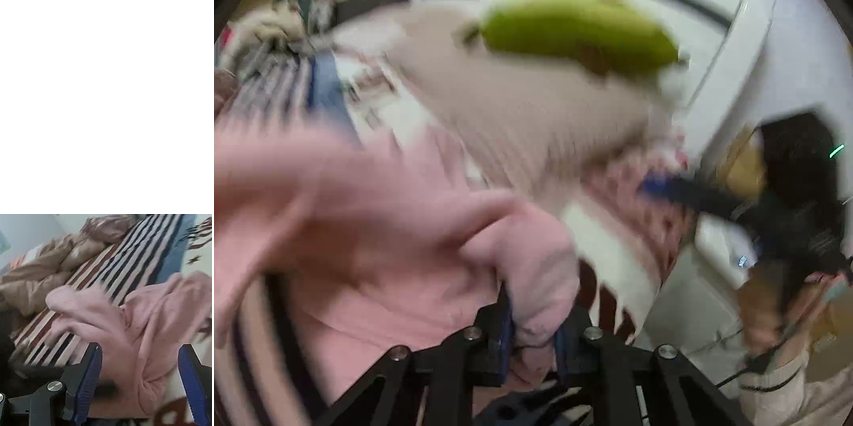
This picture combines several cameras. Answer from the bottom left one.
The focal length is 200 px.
[INFO] 3D distance between pixel (49, 231) and pixel (208, 269) (m): 3.6
[INFO] 3D distance between pixel (86, 244) and pixel (157, 232) (m): 0.5
[INFO] 3D distance between pixel (92, 265) and pixel (79, 256) (m): 0.2
[INFO] closest to lens, pixel (157, 232) or pixel (208, 269): pixel (208, 269)
[INFO] lens-to-pixel (86, 244) distance (m): 1.2
[INFO] viewer distance to pixel (77, 266) (m): 1.3
